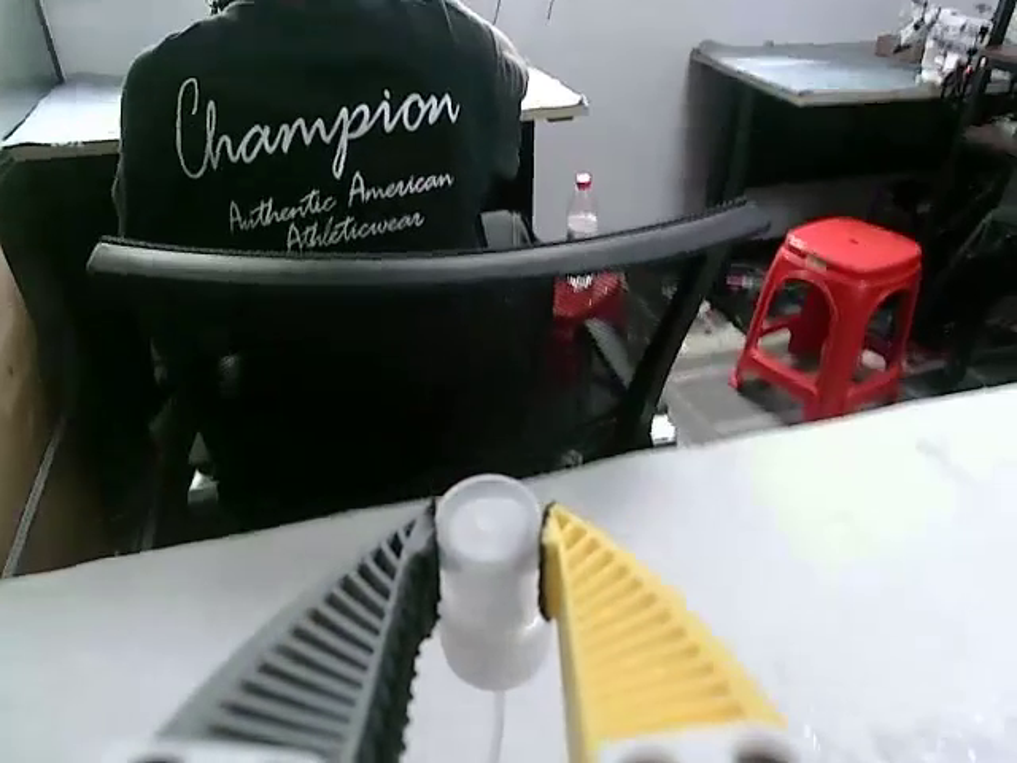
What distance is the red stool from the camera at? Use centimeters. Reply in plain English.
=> Around 162 centimeters.
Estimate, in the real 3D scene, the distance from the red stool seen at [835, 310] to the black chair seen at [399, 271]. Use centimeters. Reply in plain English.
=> My estimate is 142 centimeters.
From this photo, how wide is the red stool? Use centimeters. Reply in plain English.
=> Looks like 39 centimeters.
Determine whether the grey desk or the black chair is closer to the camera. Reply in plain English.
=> the black chair
